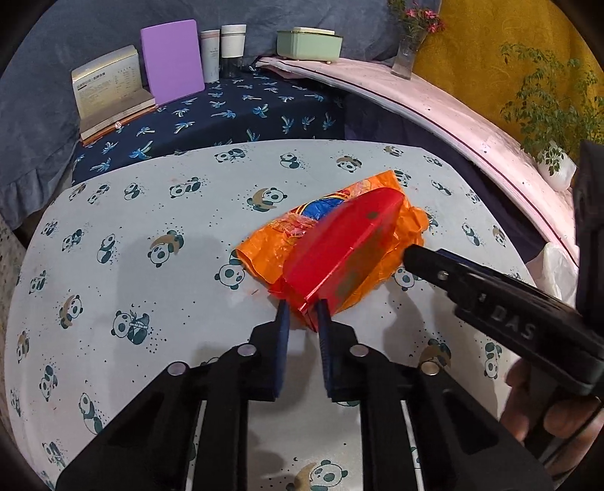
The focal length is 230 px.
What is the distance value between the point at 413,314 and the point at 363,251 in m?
0.077

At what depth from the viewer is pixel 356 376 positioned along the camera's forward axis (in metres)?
0.068

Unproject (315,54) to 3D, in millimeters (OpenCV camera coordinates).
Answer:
(41, -619, 564)

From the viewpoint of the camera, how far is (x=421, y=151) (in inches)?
13.23

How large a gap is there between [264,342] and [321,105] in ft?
2.072

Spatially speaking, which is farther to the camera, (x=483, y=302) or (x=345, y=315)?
(x=345, y=315)

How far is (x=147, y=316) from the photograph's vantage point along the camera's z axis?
0.134m

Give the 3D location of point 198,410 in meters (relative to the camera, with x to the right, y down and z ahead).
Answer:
(-0.037, 0.060, 0.062)

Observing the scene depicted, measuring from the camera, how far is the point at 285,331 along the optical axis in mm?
93

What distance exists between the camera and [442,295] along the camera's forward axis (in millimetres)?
170

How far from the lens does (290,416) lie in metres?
0.110

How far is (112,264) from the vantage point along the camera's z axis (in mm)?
154

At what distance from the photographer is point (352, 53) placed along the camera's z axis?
30.33 inches

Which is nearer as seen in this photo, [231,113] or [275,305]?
[275,305]

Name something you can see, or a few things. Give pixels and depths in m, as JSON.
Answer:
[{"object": "panda-print counter", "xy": [151, 226], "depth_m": 0.182}, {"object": "glossy red foil packet", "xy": [339, 241], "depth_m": 0.123}]

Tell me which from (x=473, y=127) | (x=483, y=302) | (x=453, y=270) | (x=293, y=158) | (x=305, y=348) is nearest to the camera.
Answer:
(x=483, y=302)

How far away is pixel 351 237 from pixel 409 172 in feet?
0.707

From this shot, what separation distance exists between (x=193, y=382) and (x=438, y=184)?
0.334 metres
